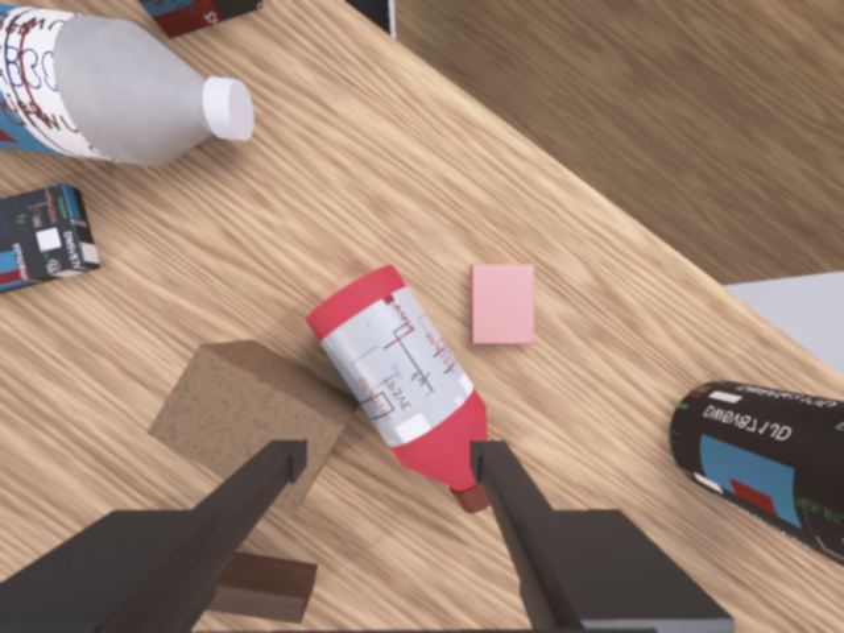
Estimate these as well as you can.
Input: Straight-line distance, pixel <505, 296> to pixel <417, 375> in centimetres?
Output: 8.7 cm.
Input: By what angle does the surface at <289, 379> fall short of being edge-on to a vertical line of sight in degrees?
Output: 0 deg.
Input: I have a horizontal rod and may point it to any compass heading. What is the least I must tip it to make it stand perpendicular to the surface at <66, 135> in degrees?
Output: 25 deg.
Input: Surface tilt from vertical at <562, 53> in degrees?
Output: 0 deg.
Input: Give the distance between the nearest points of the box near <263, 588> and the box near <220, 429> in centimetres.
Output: 6.2 cm.
